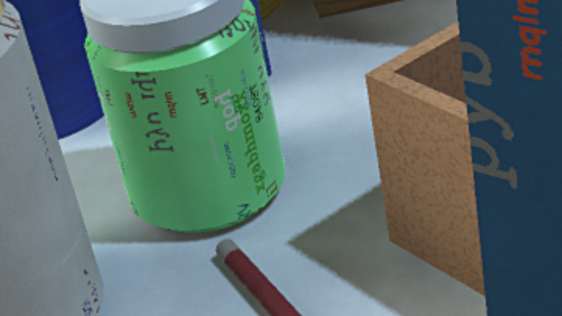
<question>Please verify whether the lens is less than 900 millimeters from the pen at (282, 312).</question>
<answer>Yes</answer>
<question>depth of point (192, 287)
Measure in millimetres.</question>
<answer>474 millimeters</answer>
<question>What distance separates point (238, 8) from the pen at (282, 312)? Measure in millimetres.</question>
<answer>115 millimeters</answer>
<question>Is point (11, 14) less than 270 millimeters away from where the picture was taken?</question>
<answer>No</answer>
<question>Any idea how far point (11, 14) is from point (312, 277)? Measure in millimetres.</question>
<answer>149 millimeters</answer>
<question>From the camera, how far is point (312, 277)? Measure in millimetres.</question>
<answer>466 millimeters</answer>
<question>How far into the scene is point (238, 8), counting from the camera? Measure in millimetres.</question>
<answer>466 millimeters</answer>
